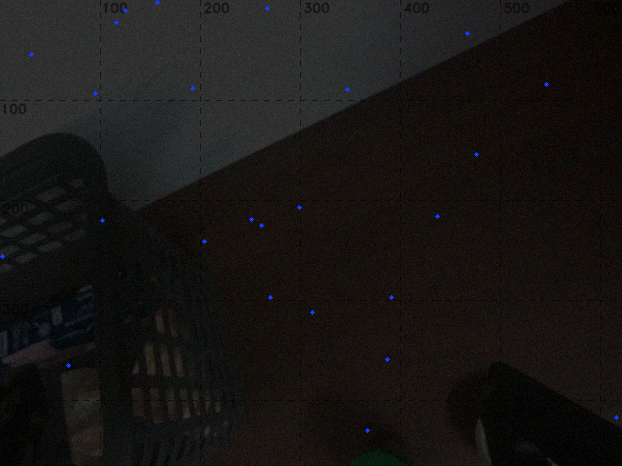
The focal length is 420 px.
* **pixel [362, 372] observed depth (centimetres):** 46.6
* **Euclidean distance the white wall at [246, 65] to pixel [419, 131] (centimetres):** 22.7
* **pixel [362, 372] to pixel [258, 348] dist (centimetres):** 12.5
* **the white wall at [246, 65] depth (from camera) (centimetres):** 45.5
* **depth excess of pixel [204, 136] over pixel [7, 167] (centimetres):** 20.7
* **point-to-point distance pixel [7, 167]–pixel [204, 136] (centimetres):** 24.7
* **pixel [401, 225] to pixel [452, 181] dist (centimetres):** 7.8
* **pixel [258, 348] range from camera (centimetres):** 50.4
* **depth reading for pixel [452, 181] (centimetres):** 50.7
